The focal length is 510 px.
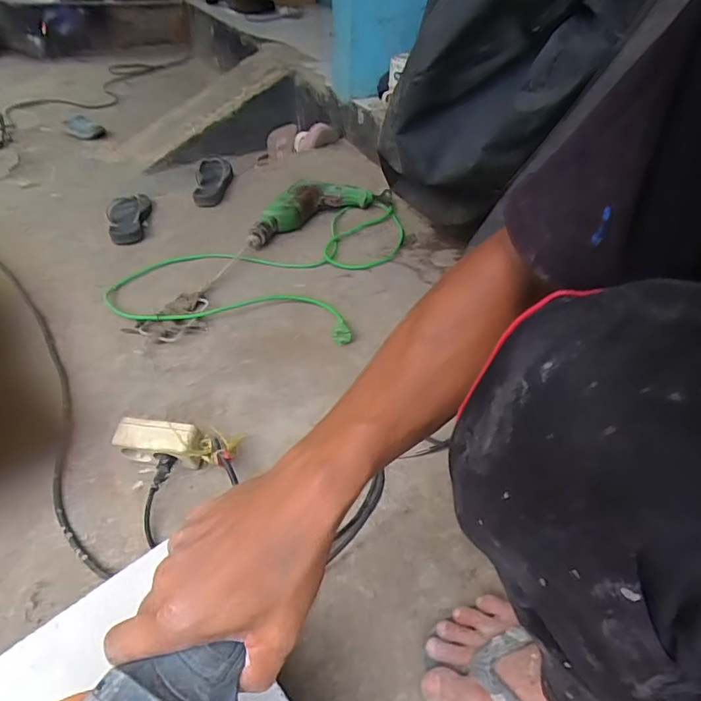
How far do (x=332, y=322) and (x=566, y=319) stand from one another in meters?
0.69

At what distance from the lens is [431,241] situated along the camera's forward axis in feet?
3.46

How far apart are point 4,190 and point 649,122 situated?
1639 millimetres

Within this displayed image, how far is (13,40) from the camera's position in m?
2.09

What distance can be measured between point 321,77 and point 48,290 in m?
1.03

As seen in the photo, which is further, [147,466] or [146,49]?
[146,49]

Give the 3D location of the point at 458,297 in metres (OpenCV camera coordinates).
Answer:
(0.074, -0.036, 0.352)

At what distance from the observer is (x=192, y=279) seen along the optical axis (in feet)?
3.18

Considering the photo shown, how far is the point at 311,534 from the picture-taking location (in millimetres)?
291

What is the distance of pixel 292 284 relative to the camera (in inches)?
37.07

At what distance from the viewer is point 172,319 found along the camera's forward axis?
85.1 cm

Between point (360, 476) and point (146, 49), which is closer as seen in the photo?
point (360, 476)

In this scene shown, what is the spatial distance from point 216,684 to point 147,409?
0.51 metres

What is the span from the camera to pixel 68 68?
2004mm

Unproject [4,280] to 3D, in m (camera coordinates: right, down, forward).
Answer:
(-0.652, -0.131, 0.969)

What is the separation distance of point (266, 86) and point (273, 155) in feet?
0.78

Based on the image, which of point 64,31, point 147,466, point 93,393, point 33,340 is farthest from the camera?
point 64,31

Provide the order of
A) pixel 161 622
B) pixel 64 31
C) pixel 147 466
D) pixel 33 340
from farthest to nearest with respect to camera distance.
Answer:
pixel 64 31 → pixel 33 340 → pixel 147 466 → pixel 161 622

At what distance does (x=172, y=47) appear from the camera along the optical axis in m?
2.17

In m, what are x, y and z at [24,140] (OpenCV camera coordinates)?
(-1.032, -0.664, 1.624)

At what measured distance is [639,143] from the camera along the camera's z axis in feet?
0.82

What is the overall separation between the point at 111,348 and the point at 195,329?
134mm

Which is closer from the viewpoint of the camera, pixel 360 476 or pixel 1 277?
pixel 360 476
